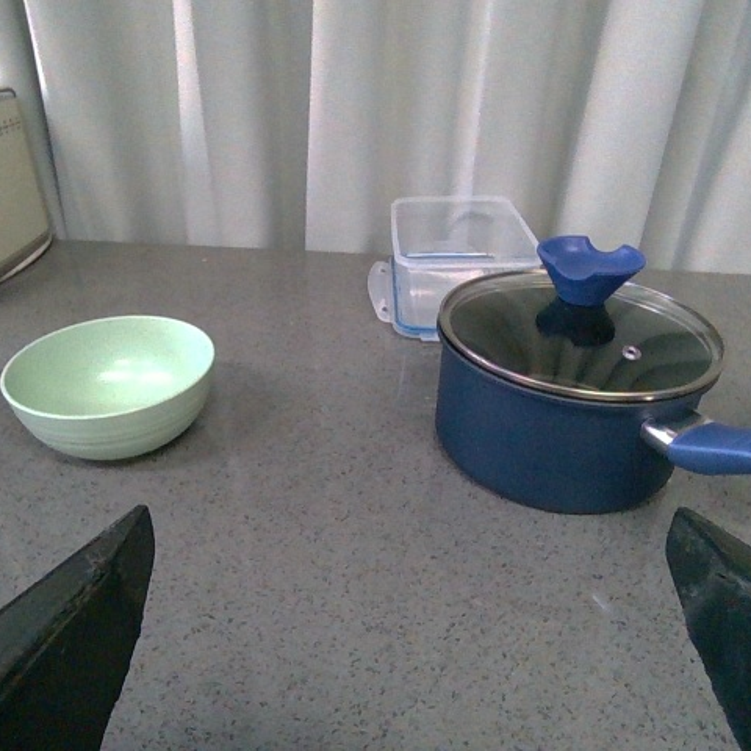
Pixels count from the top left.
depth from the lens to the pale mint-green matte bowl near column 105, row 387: 46.4 cm.
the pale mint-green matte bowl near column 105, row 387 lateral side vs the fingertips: Left.
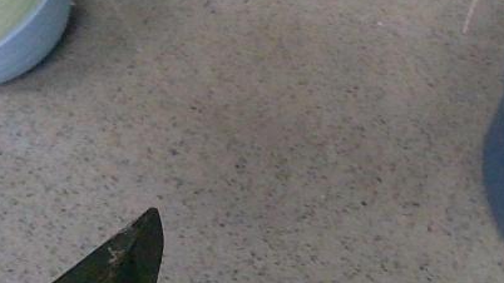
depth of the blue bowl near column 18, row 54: 31.6 cm.
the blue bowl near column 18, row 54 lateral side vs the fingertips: Left.
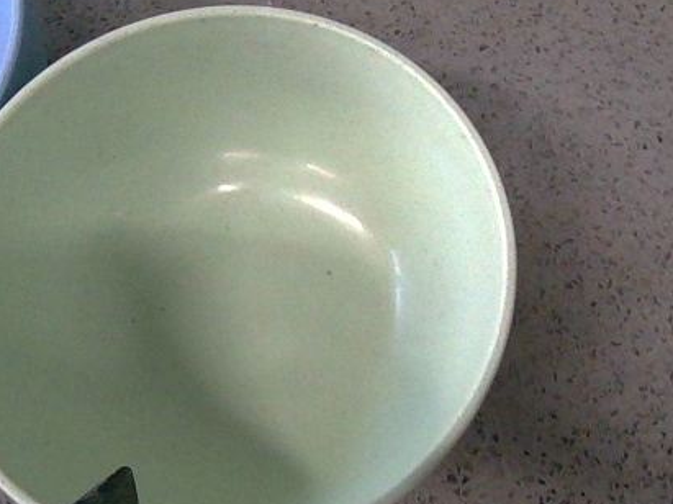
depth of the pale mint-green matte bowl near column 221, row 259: 20.4 cm.
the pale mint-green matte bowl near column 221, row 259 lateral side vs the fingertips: Left.
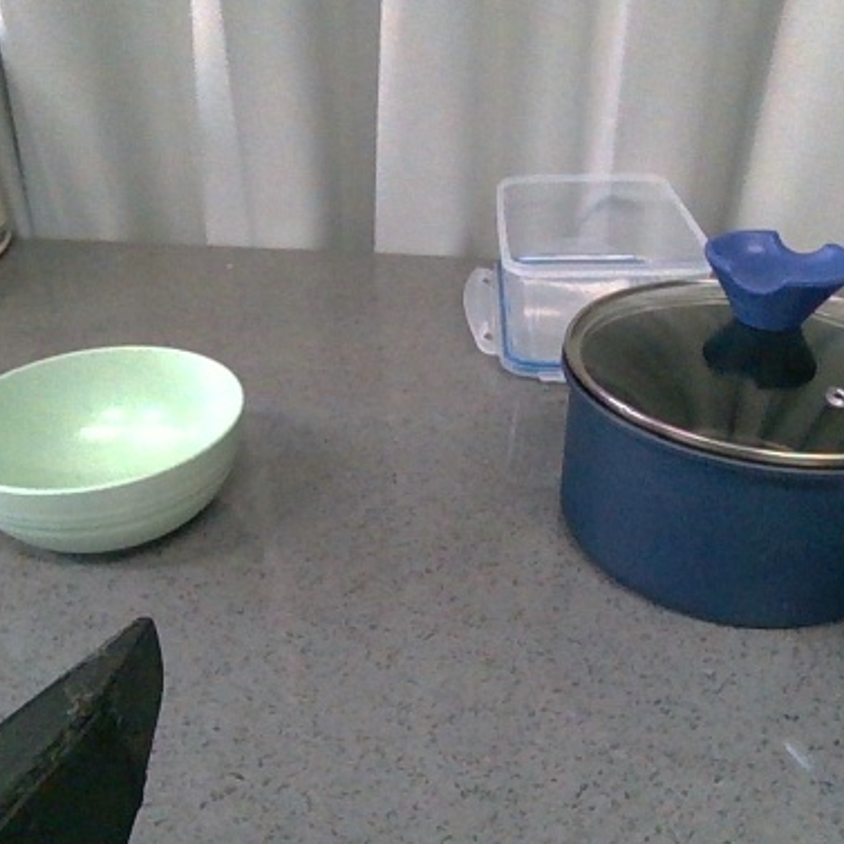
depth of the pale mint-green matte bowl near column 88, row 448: 46.3 cm.
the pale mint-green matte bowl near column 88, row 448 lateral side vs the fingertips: Left.
